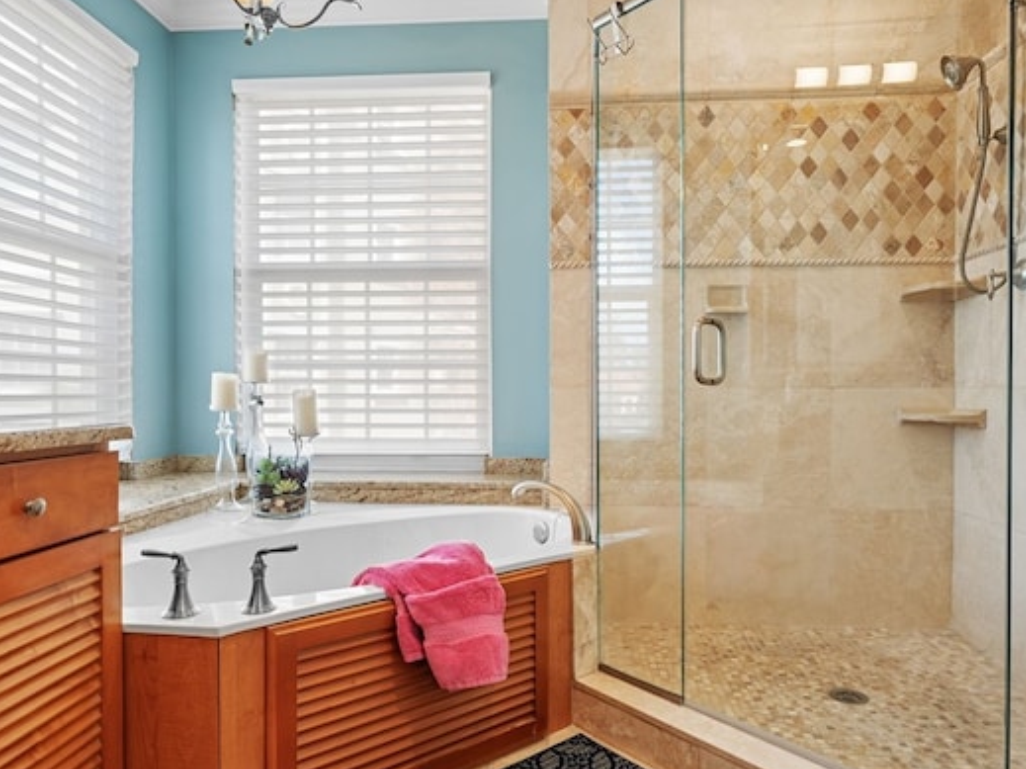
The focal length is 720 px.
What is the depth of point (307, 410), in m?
2.574
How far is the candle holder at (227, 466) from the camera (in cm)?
277.0
